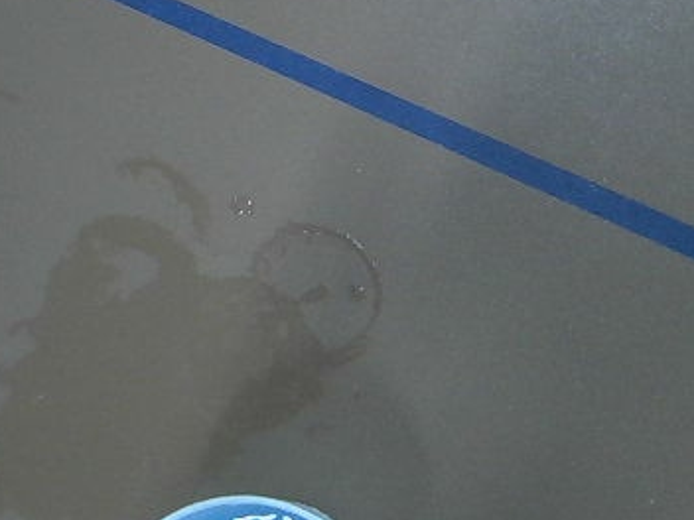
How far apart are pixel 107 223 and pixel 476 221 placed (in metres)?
0.12

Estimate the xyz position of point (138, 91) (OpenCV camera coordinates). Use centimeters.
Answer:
(-7.3, -5.9, 31.3)

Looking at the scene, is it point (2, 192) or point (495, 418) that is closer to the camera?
point (495, 418)

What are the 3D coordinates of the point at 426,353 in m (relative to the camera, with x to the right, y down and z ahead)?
(0.025, 0.029, 0.288)

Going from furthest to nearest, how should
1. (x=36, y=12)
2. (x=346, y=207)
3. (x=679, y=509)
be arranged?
(x=36, y=12)
(x=346, y=207)
(x=679, y=509)

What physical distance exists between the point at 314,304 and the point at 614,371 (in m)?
0.09

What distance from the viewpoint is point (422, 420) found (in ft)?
0.93

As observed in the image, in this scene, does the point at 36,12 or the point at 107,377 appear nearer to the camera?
the point at 107,377

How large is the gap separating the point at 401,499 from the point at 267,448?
43 mm

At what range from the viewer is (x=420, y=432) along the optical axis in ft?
0.92

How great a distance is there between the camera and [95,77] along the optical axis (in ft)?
1.03

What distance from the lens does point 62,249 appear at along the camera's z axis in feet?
0.97

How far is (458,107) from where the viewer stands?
31.1 centimetres

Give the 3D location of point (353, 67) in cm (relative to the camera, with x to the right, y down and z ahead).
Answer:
(0.2, -6.7, 31.6)

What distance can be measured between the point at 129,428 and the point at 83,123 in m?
0.11

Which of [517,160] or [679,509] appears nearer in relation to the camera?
[679,509]

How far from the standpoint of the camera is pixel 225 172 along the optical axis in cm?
30.5

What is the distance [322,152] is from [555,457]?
12.1cm

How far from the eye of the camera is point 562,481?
0.28 metres

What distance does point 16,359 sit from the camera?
0.941 feet

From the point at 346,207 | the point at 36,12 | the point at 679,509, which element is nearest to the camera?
the point at 679,509

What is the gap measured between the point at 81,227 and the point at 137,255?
0.02 meters

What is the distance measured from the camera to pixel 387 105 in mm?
311
